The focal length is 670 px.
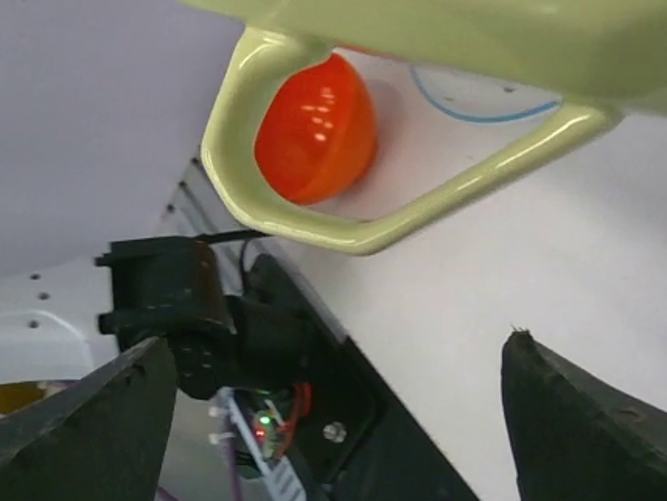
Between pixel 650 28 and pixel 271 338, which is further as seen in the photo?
pixel 271 338

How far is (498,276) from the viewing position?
37.8cm

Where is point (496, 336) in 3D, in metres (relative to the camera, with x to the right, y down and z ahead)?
(0.090, 0.048, 0.367)

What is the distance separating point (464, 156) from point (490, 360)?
0.13 meters

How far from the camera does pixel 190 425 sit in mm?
577

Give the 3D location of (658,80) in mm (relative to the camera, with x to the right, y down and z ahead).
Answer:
(46, -24, 95)

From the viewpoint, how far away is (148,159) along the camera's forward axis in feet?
2.27

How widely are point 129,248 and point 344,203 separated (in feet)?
0.53

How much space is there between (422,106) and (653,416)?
0.39 m

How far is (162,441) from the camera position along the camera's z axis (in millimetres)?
142

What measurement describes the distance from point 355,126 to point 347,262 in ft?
0.32

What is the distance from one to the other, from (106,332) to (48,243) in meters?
0.34

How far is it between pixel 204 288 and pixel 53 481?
0.33 metres

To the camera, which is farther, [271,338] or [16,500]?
[271,338]

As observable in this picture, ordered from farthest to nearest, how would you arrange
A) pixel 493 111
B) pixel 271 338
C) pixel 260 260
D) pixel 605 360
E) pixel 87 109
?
pixel 87 109
pixel 260 260
pixel 271 338
pixel 493 111
pixel 605 360

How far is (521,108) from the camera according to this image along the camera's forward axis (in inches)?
15.35

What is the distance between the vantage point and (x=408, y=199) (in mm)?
451

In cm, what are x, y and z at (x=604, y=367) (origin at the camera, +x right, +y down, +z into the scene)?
(12.9, 5.6, 31.5)

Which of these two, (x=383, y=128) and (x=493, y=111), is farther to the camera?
(x=383, y=128)

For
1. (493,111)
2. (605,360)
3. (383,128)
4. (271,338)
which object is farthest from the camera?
(383,128)

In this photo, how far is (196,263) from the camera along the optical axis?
0.42m

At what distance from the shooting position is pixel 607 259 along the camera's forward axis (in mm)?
330

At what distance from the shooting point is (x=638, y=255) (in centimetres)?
31.9
